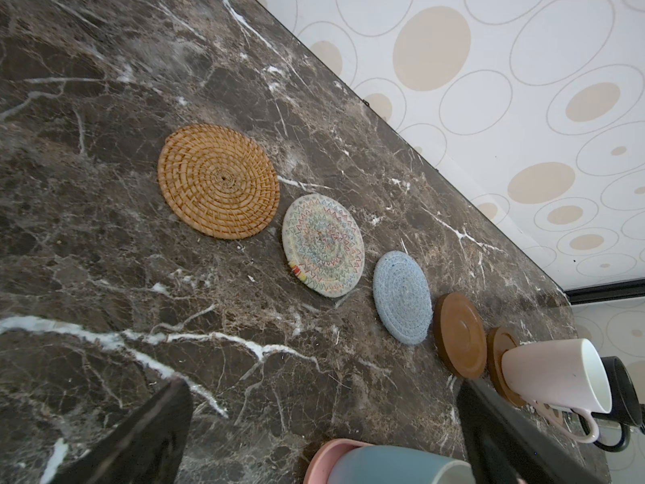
So how far away from us is the wooden disc at pixel (498, 356) in this picture? Tell me briefly.
41.6 centimeters from the camera.
Tell me if the spot at pixel (193, 334) is farther away than the spot at pixel (568, 61). Answer yes or no.
no
How far away does the spot at pixel (213, 306) sit from the point where this was shot? Answer in a sentence.
It's 21.6 centimeters away.
Can you see whether the spot at pixel (131, 82) or the spot at pixel (583, 414) is farther from the camera? Answer in a sentence.
The more distant is the spot at pixel (583, 414).
Estimate the distance from the camera to the spot at pixel (343, 289). Answer in a sentence.
The depth is 28.6 centimeters.
How far back from the lens is the spot at pixel (302, 295)? Answer in a sentence.
That's 26.4 centimeters.
